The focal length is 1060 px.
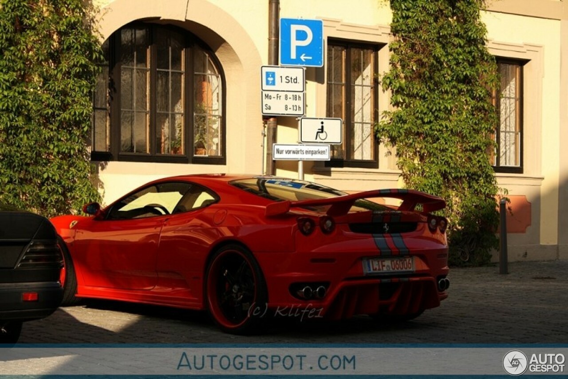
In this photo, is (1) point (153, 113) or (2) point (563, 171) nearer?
(1) point (153, 113)

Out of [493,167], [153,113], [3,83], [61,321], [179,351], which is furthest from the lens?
[493,167]

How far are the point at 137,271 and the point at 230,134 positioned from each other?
6943mm

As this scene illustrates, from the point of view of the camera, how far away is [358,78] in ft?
58.5

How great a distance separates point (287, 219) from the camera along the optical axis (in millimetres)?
8453

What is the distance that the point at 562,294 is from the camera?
12.7m

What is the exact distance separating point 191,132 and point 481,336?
8421 millimetres

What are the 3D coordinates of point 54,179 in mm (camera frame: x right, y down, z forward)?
(-2992, -130, 13812)

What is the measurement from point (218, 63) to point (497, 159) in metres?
6.05

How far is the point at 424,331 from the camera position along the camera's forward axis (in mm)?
9000

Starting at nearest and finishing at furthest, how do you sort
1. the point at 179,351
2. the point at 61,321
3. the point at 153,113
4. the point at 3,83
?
1. the point at 179,351
2. the point at 61,321
3. the point at 3,83
4. the point at 153,113

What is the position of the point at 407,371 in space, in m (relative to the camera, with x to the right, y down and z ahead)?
(0.79, 1.16, 6.73)

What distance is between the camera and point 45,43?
13758mm

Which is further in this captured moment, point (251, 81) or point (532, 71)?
point (532, 71)

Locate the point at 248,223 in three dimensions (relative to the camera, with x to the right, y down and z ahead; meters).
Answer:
(-0.29, 0.28, 8.65)

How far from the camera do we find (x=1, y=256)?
6.78 metres

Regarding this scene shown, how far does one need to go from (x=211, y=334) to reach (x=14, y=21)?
660 cm

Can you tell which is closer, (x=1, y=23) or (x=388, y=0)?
(x=1, y=23)

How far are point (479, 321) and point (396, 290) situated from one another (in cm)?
125

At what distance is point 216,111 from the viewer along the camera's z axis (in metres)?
16.5

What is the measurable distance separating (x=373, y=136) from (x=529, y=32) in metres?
4.07

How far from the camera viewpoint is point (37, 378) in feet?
20.7

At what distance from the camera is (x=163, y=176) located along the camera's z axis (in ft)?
51.0
